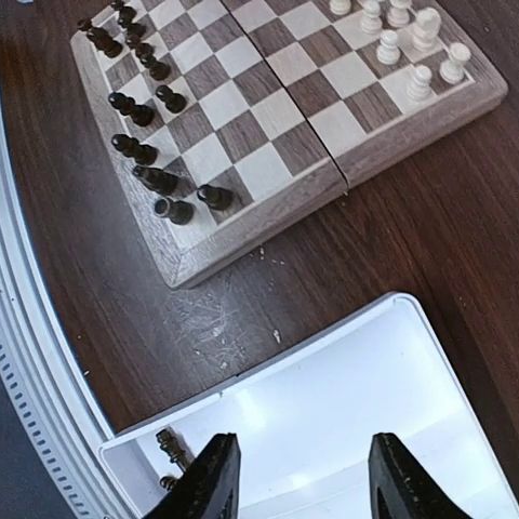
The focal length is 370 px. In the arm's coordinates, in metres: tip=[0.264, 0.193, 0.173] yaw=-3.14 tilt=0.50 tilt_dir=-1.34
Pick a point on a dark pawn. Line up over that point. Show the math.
Dark pawn: at (174, 102)
Spot straight below the gripper: (332, 352)
Error right in the picture ~ -0.108 m
Error up in the picture ~ 0.179 m
Picture right, in the arm's axes = (cos(yaw), sin(yaw)) = (cos(-3.14), sin(-3.14)) = (-1.000, -0.002)
Picture up, in the arm's axes = (-sin(yaw), cos(yaw)) = (0.002, -1.000)
Move = error right * picture right + error up * picture up = -0.108 * (-1.000, -0.002) + 0.179 * (0.002, -1.000) = (0.108, -0.179) m
Target = tip + move = (0.264, 0.193) + (0.108, -0.179) = (0.372, 0.014) m
Distance to move = sqrt(0.108**2 + (-0.179)**2) = 0.209 m
Already lined up (within 0.02 m)? 0.209 >= 0.02, so no
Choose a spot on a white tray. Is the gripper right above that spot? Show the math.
White tray: at (306, 411)
Spot straight below the gripper: (332, 352)
Error right in the picture ~ -0.019 m
Error up in the picture ~ -0.045 m
Picture right, in the arm's axes = (cos(yaw), sin(yaw)) = (cos(-3.14), sin(-3.14)) = (-1.000, -0.002)
Picture up, in the arm's axes = (-sin(yaw), cos(yaw)) = (0.002, -1.000)
Move = error right * picture right + error up * picture up = -0.019 * (-1.000, -0.002) + (-0.045) * (0.002, -1.000) = (0.019, 0.045) m
Target = tip + move = (0.264, 0.193) + (0.019, 0.045) = (0.283, 0.238) m
Distance to move = sqrt(0.019**2 + 0.045**2) = 0.049 m
Lined up (within 0.02 m)? 0.049 >= 0.02, so no
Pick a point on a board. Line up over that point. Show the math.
Board: at (296, 116)
Spot straight below the gripper: (332, 352)
Error right in the picture ~ -0.019 m
Error up in the picture ~ 0.160 m
Picture right, in the arm's axes = (cos(yaw), sin(yaw)) = (cos(-3.14), sin(-3.14)) = (-1.000, -0.002)
Picture up, in the arm's axes = (-sin(yaw), cos(yaw)) = (0.002, -1.000)
Move = error right * picture right + error up * picture up = -0.019 * (-1.000, -0.002) + 0.160 * (0.002, -1.000) = (0.019, -0.160) m
Target = tip + move = (0.264, 0.193) + (0.019, -0.160) = (0.283, 0.033) m
Distance to move = sqrt(0.019**2 + (-0.160)**2) = 0.161 m
Already lined up (within 0.02 m)? 0.161 >= 0.02, so no
